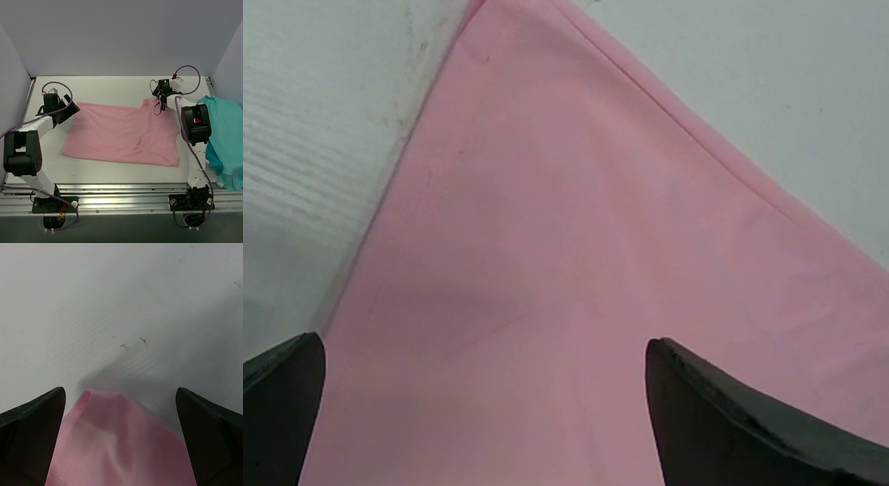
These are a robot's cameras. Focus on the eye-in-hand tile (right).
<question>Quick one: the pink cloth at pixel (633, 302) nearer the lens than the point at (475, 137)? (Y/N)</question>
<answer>N</answer>
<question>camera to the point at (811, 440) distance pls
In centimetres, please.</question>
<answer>about 9 cm</answer>
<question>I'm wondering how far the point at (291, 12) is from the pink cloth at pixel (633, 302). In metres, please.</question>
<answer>about 0.17 m</answer>
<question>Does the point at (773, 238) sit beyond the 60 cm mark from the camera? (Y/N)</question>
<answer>N</answer>
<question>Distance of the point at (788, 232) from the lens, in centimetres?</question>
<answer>about 32 cm</answer>
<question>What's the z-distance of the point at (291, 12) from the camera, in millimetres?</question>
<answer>about 175 mm</answer>
